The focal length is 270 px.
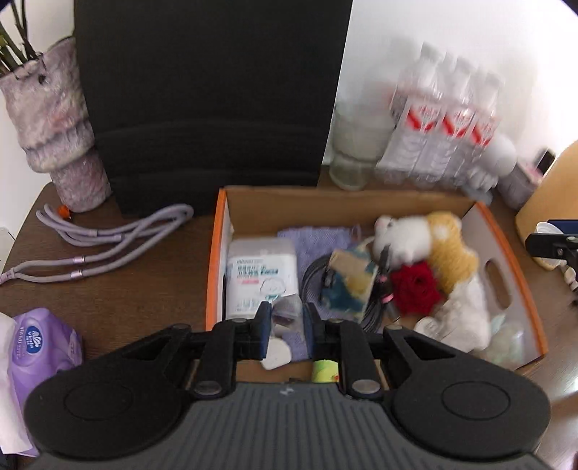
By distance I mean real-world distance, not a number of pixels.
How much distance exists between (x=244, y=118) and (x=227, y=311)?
178mm

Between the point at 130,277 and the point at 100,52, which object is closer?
the point at 100,52

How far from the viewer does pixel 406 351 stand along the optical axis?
0.243ft

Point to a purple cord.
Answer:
(105, 238)

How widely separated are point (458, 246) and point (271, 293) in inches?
8.51

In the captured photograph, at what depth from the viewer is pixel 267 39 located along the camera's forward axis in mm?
178

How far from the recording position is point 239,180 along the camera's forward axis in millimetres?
297

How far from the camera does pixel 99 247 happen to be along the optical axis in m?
0.279

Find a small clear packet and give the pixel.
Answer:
(285, 310)

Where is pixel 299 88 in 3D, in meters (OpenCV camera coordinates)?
(0.010, -0.138, 0.215)

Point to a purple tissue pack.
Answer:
(39, 343)

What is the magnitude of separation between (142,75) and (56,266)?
258 millimetres

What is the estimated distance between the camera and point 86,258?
0.262 metres

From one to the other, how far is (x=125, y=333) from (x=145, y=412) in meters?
0.234

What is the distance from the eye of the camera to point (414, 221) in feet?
0.938

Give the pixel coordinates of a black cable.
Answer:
(314, 278)

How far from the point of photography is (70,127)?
0.213 meters

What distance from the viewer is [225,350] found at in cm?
7.7

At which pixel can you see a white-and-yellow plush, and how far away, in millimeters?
[433, 238], 276 millimeters

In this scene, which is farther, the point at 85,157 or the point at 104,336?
the point at 85,157

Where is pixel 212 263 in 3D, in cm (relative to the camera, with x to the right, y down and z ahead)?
(-6.0, 1.7, 20.6)

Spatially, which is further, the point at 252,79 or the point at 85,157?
the point at 85,157

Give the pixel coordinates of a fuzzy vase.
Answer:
(54,126)
